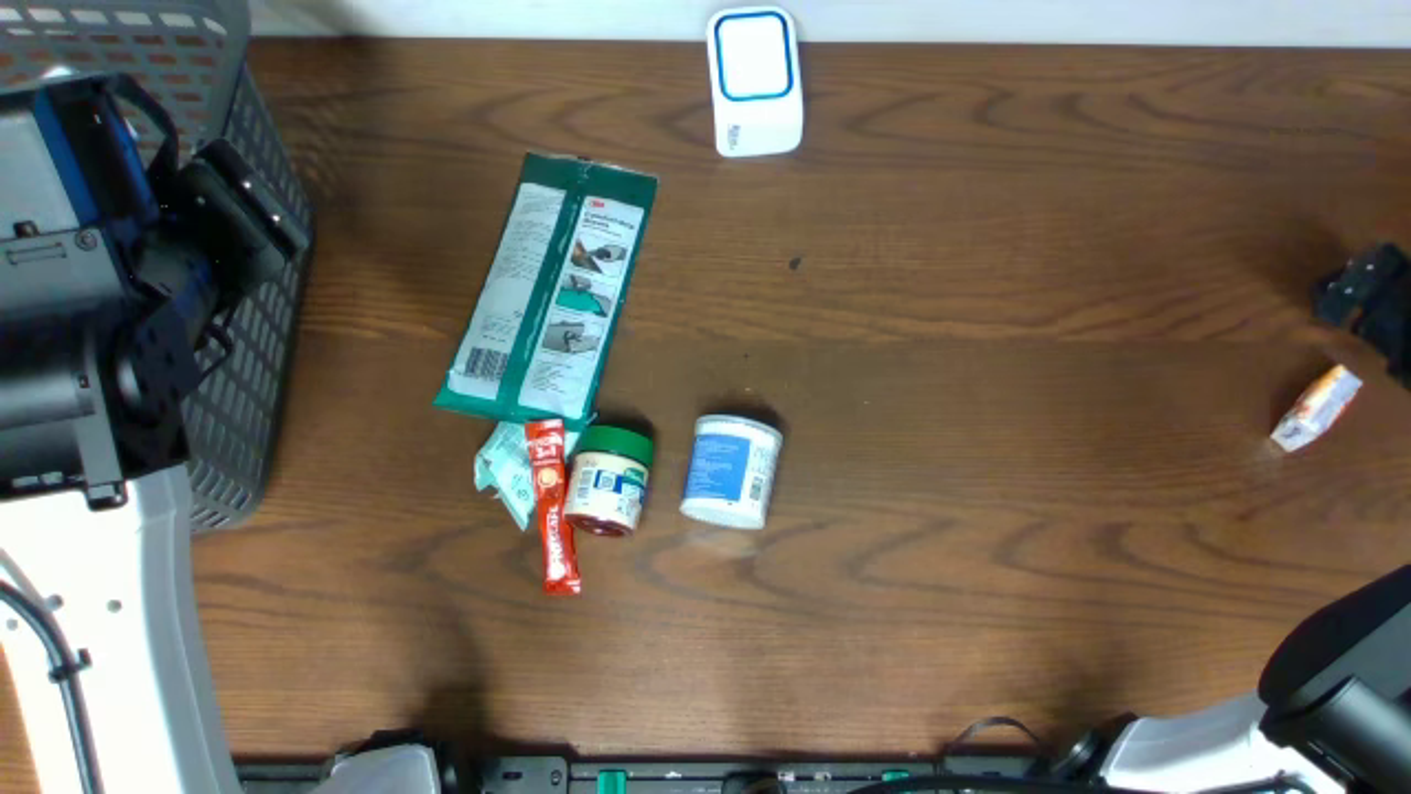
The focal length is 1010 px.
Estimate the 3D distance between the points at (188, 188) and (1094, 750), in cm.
66.9
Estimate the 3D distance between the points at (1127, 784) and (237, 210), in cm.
63.5
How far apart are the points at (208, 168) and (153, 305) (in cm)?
13.3
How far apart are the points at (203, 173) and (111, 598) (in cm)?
23.3
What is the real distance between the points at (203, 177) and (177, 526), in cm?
19.8
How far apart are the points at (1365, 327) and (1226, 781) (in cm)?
34.3
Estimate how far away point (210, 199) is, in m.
0.498
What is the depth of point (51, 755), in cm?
35.2
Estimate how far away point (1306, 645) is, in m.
0.496
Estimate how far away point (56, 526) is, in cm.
34.4
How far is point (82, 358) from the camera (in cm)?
34.2
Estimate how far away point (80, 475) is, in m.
0.343
